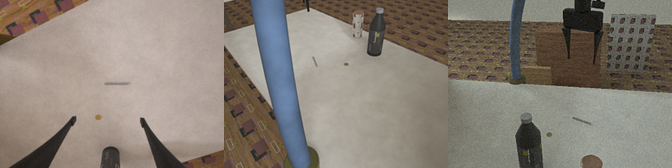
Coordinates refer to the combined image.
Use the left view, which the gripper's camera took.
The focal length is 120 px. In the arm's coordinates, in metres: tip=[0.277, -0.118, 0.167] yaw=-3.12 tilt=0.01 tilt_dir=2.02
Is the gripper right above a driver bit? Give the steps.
Driver bit: pixel (116, 83)
Where the gripper would land: (112, 81)
Error right in the image ≈ 0.013 m
Error up in the image ≈ -0.005 m
Image right, in the arm's axes = (cos(yaw), sin(yaw)) = (cos(-3.12), sin(-3.12)) = (-1.000, -0.022)
Image up, in the arm's axes = (-sin(yaw), cos(yaw)) = (0.022, -1.000)
Move = error right × image right + error up × image up = 0.013 × (-1.000, -0.022) + (-0.005) × (0.022, -1.000) = (-0.013, 0.005) m
Goal = tip + move = (0.277, -0.118) + (-0.013, 0.005) = (0.264, -0.113) m
Distance to move = √((-0.013)² + 0.005²) = 0.014 m
Lined up (within 0.02 m)? 0.014 < 0.02, so yes
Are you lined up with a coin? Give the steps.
Coin: pixel (98, 117)
Where the gripper would land: (112, 81)
Error right in the image ≈ -0.051 m
Error up in the image ≈ -0.135 m
Image right, in the arm's axes = (cos(yaw), sin(yaw)) = (cos(-3.12), sin(-3.12)) = (-1.000, -0.022)
Image up, in the arm's axes = (-sin(yaw), cos(yaw)) = (0.022, -1.000)
Move = error right × image right + error up × image up = -0.051 × (-1.000, -0.022) + (-0.135) × (0.022, -1.000) = (0.048, 0.136) m
Goal = tip + move = (0.277, -0.118) + (0.048, 0.136) = (0.325, 0.018) m
Distance to move = √(0.048² + 0.136²) = 0.144 m
Lined up (within 0.02 m)? 0.144 ≥ 0.02, so no
